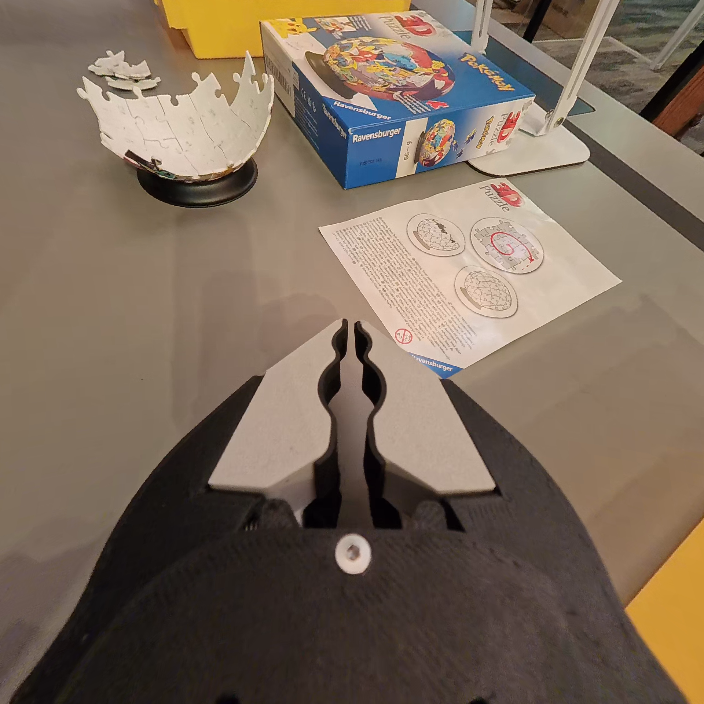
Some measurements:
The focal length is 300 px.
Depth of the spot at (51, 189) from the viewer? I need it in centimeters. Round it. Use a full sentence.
The distance from the camera to the spot at (51, 189) is 22 cm.
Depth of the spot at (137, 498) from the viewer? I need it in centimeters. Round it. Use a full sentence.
The distance from the camera to the spot at (137, 498) is 6 cm.
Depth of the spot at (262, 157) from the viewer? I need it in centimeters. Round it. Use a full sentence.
The distance from the camera to the spot at (262, 157) is 27 cm.
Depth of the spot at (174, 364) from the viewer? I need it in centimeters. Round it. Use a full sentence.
The distance from the camera to the spot at (174, 364) is 17 cm.
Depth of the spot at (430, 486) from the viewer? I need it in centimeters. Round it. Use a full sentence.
The distance from the camera to the spot at (430, 486) is 6 cm.
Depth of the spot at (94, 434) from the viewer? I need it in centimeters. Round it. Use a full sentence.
The distance from the camera to the spot at (94, 434) is 15 cm.
